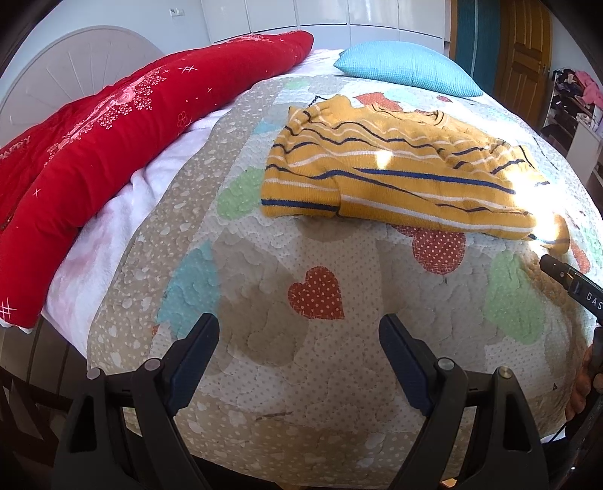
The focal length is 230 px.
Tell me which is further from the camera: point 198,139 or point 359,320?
point 198,139

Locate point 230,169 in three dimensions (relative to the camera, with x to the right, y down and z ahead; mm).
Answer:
(-90, -109, 281)

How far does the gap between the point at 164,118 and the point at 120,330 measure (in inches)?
14.58

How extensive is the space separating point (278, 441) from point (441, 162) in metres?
0.301

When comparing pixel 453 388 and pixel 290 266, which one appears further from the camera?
pixel 290 266

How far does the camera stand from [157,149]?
345 mm

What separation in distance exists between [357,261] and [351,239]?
0.91 inches

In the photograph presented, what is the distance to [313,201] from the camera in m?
0.199

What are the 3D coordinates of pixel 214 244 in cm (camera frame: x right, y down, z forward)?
(-7.9, -0.7, 20.6)

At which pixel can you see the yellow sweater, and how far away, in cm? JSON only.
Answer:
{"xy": [396, 176], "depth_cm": 20.3}

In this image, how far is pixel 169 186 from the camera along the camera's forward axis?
28.1cm

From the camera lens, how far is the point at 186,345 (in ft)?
0.263

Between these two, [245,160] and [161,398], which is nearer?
[161,398]

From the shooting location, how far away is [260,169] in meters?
0.275

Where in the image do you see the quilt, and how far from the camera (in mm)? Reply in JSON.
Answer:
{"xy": [263, 301], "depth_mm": 166}

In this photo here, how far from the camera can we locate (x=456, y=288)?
0.155 meters

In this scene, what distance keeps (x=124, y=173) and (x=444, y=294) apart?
1.530 feet

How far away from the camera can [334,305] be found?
16.0 cm

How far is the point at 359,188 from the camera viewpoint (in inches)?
7.30
